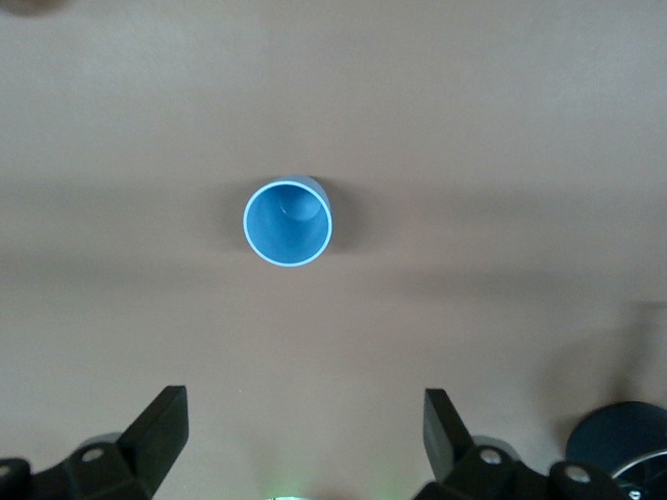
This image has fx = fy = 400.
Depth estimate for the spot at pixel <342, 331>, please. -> Approx. 512 mm
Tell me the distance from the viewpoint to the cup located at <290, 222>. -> Approx. 449 mm
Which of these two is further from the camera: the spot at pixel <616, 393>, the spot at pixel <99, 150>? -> The spot at pixel <616, 393>
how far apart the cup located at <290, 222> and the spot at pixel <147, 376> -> Approx. 302 mm
